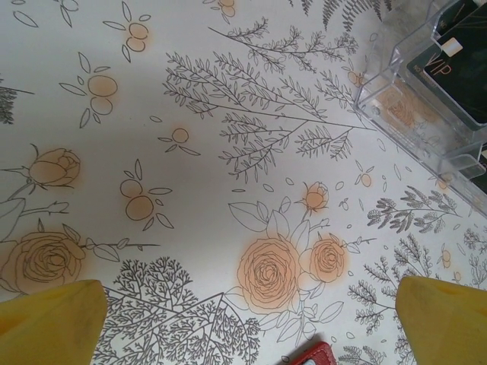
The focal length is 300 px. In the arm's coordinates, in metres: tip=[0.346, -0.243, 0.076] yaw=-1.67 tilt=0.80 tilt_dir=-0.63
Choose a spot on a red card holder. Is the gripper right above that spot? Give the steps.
Red card holder: at (320, 353)
Going straight down, the gripper lands at: (195, 276)
Error right in the picture ≈ 0.072 m
Error up in the picture ≈ -0.045 m
Picture right, in the arm's axes = (cos(yaw), sin(yaw)) = (cos(-1.67), sin(-1.67)) = (-0.099, -0.995)
Picture up, in the arm's axes = (-sin(yaw), cos(yaw)) = (0.995, -0.099)
Move = error right × picture right + error up × picture up = 0.072 × (-0.099, -0.995) + (-0.045) × (0.995, -0.099) = (-0.052, -0.067) m
New position = tip + move = (0.346, -0.243) + (-0.052, -0.067) = (0.294, -0.310) m
Distance to move = √((-0.052)² + (-0.067)²) = 0.085 m
Lined up (within 0.02 m)? 0.085 ≥ 0.02, so no
